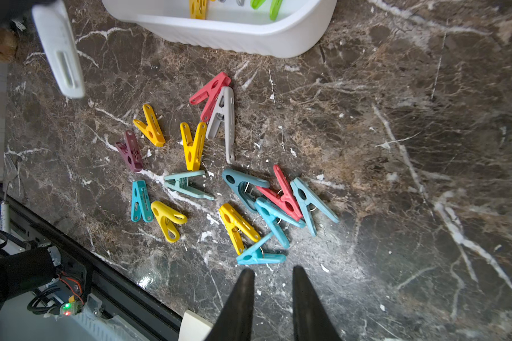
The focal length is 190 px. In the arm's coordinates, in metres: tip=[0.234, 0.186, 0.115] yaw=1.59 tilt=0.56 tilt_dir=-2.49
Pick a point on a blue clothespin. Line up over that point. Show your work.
Blue clothespin: pixel (306, 197)
Spot straight below the gripper: (307, 224)
Error right in the image: about -0.004 m
Error up in the image: about 0.023 m
Image right, in the arm's axes = (cos(yaw), sin(yaw)) = (cos(1.59), sin(1.59)) = (-0.019, 1.000)
Image up, in the arm's axes = (-sin(yaw), cos(yaw)) = (-1.000, -0.019)
Move = error right * image right + error up * image up = -0.004 * (-0.019, 1.000) + 0.023 * (-1.000, -0.019) = (-0.023, -0.004) m
Target = tip + move = (0.234, 0.186) + (-0.023, -0.004) = (0.211, 0.182) m
Distance to move = sqrt((-0.023)^2 + (-0.004)^2) = 0.023 m
Lined up before moving (within 0.02 m)? 0.023 >= 0.02, so no
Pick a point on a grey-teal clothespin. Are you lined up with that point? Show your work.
Grey-teal clothespin: pixel (270, 211)
Spot straight below the gripper: (307, 224)
Error right in the image: about -0.039 m
Error up in the image: about 0.009 m
Image right, in the arm's axes = (cos(yaw), sin(yaw)) = (cos(1.59), sin(1.59)) = (-0.019, 1.000)
Image up, in the arm's axes = (-sin(yaw), cos(yaw)) = (-1.000, -0.019)
Move = error right * image right + error up * image up = -0.039 * (-0.019, 1.000) + 0.009 * (-1.000, -0.019) = (-0.008, -0.039) m
Target = tip + move = (0.234, 0.186) + (-0.008, -0.039) = (0.226, 0.147) m
Distance to move = sqrt((-0.008)^2 + (-0.039)^2) = 0.040 m
Lined up (within 0.02 m)? 0.040 >= 0.02, so no
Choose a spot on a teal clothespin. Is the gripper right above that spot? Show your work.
Teal clothespin: pixel (141, 210)
Spot straight below the gripper: (307, 224)
Error right in the image: about -0.228 m
Error up in the image: about -0.007 m, after correcting for the viewing angle (in raw pixels, the point is above the landing spot)
Image right, in the arm's axes = (cos(yaw), sin(yaw)) = (cos(1.59), sin(1.59)) = (-0.019, 1.000)
Image up, in the arm's axes = (-sin(yaw), cos(yaw)) = (-1.000, -0.019)
Move = error right * image right + error up * image up = -0.228 * (-0.019, 1.000) + (-0.007) * (-1.000, -0.019) = (0.011, -0.228) m
Target = tip + move = (0.234, 0.186) + (0.011, -0.228) = (0.245, -0.042) m
Distance to move = sqrt(0.011^2 + (-0.228)^2) = 0.228 m
Lined up (within 0.02 m)? 0.228 >= 0.02, so no
